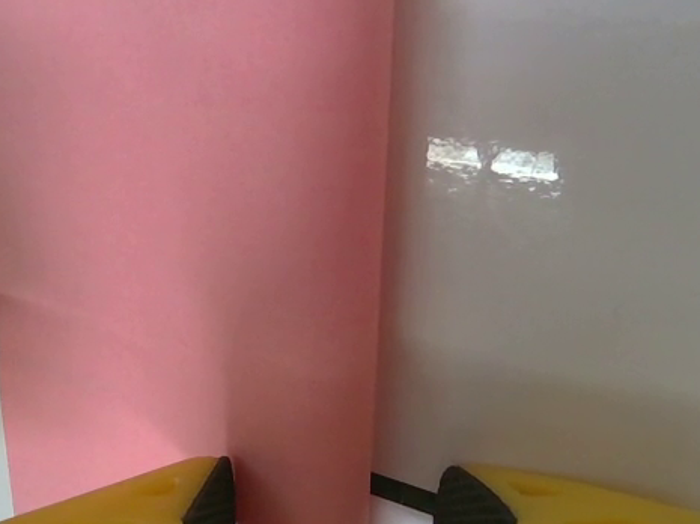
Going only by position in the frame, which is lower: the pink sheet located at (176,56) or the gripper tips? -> the gripper tips
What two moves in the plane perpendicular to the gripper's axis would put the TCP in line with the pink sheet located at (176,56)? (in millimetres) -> left by 25 millimetres; up by 61 millimetres
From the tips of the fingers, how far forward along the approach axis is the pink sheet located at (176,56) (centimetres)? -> 2.0 centimetres
